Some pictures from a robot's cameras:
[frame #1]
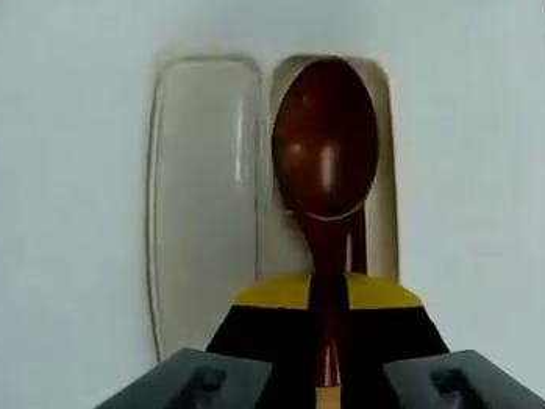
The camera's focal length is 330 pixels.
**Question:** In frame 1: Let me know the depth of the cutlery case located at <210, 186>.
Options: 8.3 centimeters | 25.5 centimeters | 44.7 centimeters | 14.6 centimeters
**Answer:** 14.6 centimeters

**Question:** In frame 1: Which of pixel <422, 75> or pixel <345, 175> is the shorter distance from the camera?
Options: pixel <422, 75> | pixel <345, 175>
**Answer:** pixel <345, 175>

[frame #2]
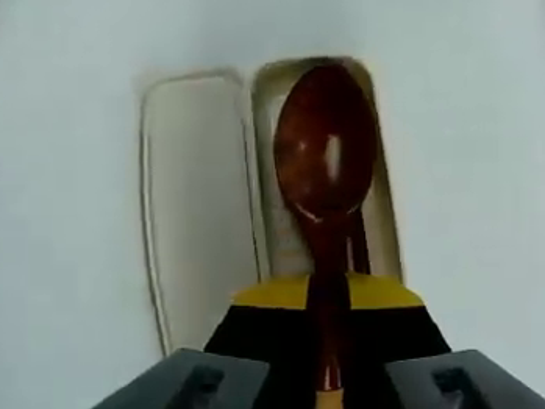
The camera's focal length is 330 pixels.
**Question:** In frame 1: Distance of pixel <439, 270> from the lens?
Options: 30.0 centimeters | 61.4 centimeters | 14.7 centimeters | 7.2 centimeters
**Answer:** 14.7 centimeters

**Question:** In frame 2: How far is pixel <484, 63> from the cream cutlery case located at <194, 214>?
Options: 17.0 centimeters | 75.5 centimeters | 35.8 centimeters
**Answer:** 17.0 centimeters

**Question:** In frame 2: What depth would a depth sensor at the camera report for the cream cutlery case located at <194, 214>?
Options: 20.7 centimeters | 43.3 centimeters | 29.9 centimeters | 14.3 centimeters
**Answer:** 14.3 centimeters

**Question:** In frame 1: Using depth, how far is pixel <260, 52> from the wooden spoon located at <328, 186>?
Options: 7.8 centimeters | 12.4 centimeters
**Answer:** 7.8 centimeters

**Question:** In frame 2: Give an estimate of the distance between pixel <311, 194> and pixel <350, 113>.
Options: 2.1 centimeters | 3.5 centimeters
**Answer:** 3.5 centimeters

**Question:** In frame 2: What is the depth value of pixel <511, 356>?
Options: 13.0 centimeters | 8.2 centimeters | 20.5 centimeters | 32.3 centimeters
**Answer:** 13.0 centimeters

